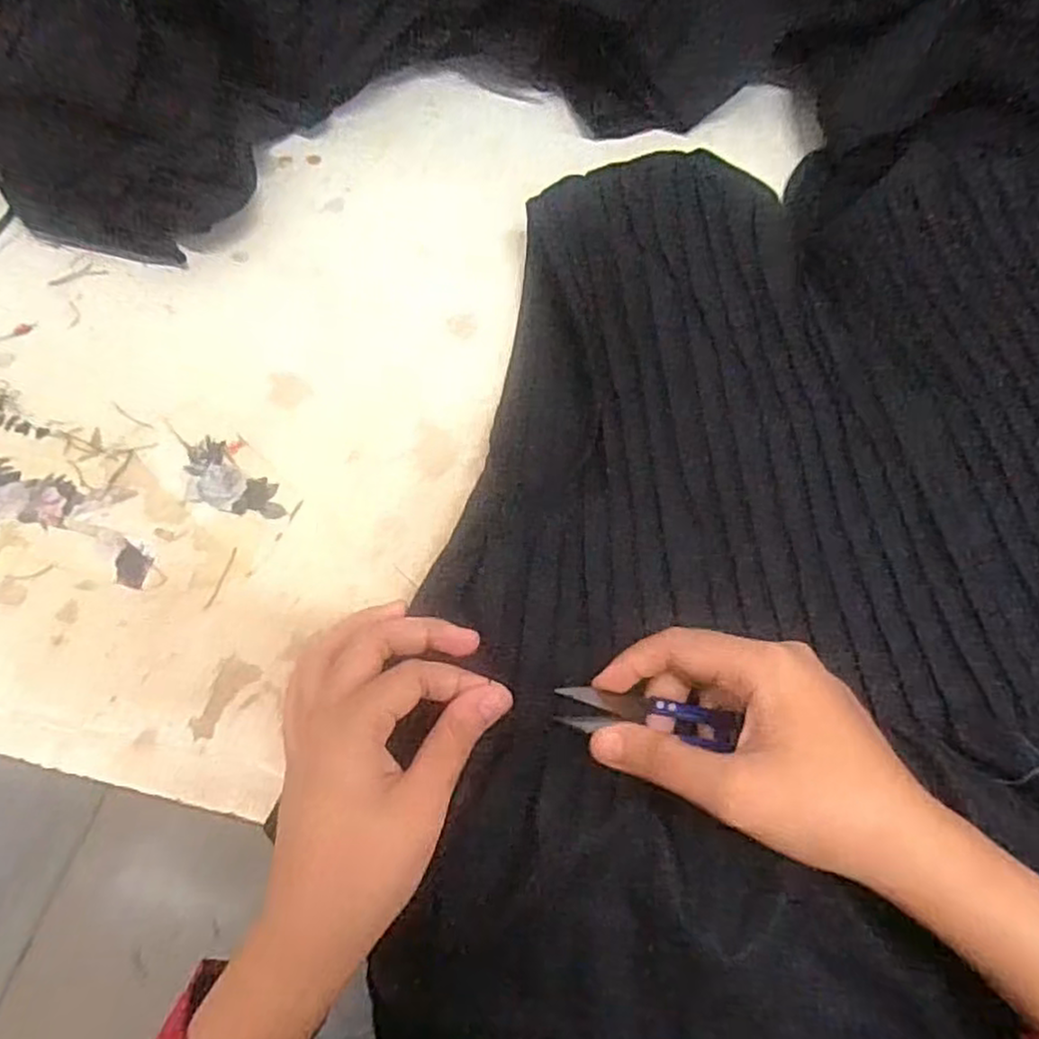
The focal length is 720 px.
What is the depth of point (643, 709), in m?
0.287
